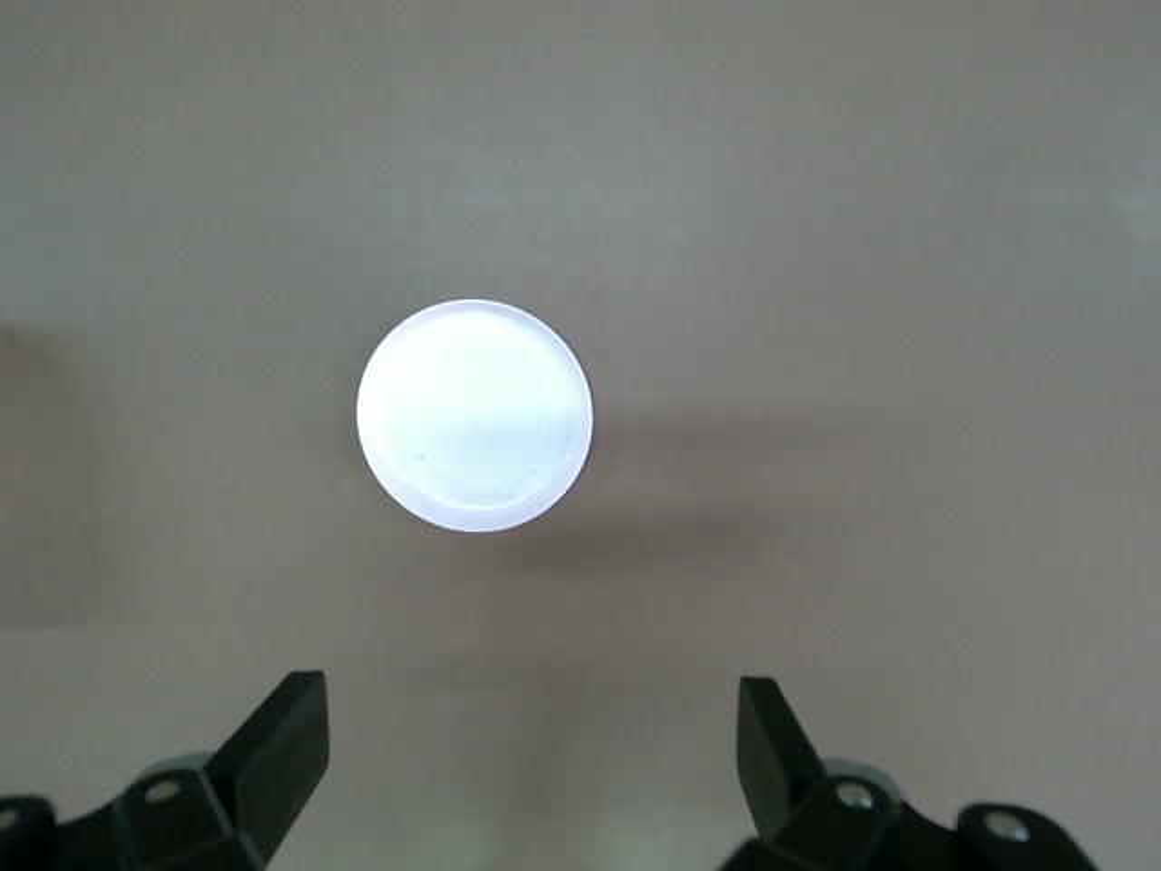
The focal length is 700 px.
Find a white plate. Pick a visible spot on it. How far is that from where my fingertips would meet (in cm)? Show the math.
Where the fingertips would meet: pixel (538, 694), depth: about 16.4 cm
White plate: pixel (474, 412), depth: about 55.8 cm
Ahead = object depth - fingertip depth = 55.8 - 16.4 = 39.4 cm
Right of the fingertips: about -7.7 cm
Down from the fingertips: about -8.0 cm
Distance = sqrt(ahead^2 + right^2 + down^2) = sqrt(39.4^2 + (-7.7)^2 + (-8.0)^2) = 40.9 cm
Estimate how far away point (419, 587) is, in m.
0.589
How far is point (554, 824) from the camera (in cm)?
62.5
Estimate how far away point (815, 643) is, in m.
0.595
